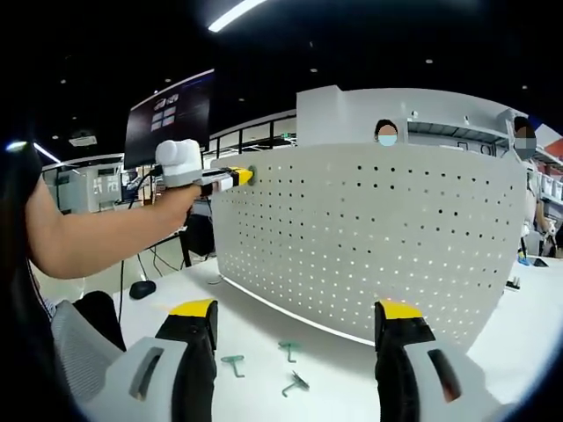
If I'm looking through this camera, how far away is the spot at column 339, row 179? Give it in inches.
11.2 inches

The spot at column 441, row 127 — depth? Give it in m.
1.461 metres

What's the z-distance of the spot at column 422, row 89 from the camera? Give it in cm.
172.0 centimetres

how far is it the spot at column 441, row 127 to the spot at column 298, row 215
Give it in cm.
230.4 centimetres

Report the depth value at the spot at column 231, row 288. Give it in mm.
502 millimetres

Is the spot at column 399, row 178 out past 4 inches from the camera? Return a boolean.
true

